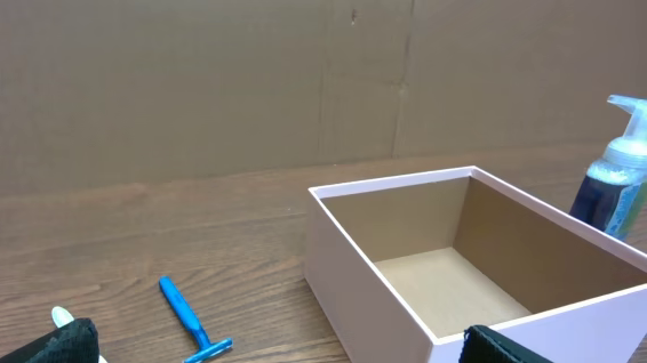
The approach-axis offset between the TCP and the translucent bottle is twenty-eight centimetres.
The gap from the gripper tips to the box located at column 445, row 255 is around thirty-seven centimetres.
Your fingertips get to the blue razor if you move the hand six centimetres to the left, sixteen centimetres down and fourteen centimetres forward.
